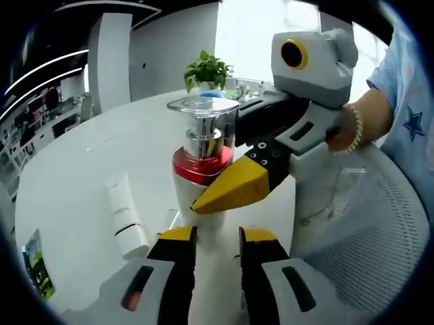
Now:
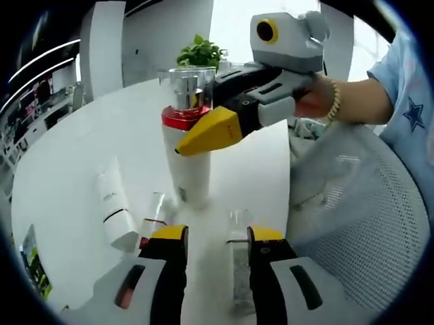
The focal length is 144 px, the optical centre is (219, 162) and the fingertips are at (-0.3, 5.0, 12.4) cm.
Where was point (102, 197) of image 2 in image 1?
[114, 210]
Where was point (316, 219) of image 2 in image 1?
[322, 231]
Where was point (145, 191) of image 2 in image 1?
[158, 208]
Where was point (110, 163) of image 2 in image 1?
[121, 179]
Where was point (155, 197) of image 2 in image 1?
[170, 214]
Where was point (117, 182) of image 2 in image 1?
[129, 197]
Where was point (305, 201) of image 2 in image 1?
[313, 215]
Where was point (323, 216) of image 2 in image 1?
[329, 228]
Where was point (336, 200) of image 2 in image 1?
[341, 212]
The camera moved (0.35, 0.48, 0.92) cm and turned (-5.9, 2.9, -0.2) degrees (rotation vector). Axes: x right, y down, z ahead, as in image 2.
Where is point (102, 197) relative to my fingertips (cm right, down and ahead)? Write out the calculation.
In image 1: (114, 210)
Lens distortion: too large to triangulate
Estimated depth ≈ 14.4 cm
Right of the camera ≈ -15.9 cm
Down from the camera ≈ 4.7 cm
From the fingertips = (right, down, depth) - fingertips = (-15.9, 4.7, 14.4) - (-0.3, 5.0, 12.4) = (-15.6, -0.3, 2.0) cm
Would closing now pinch that exact spot? no
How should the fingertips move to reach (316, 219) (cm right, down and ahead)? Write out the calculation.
In image 1: (322, 231)
Lens distortion: too large to triangulate
Estimated depth ≈ 16.0 cm
Right of the camera ≈ 13.8 cm
Down from the camera ≈ 8.0 cm
From the fingertips = (right, down, depth) - fingertips = (13.8, 8.0, 16.0) - (-0.3, 5.0, 12.4) = (14.1, 3.0, 3.6) cm
Would closing now pinch that exact spot? no
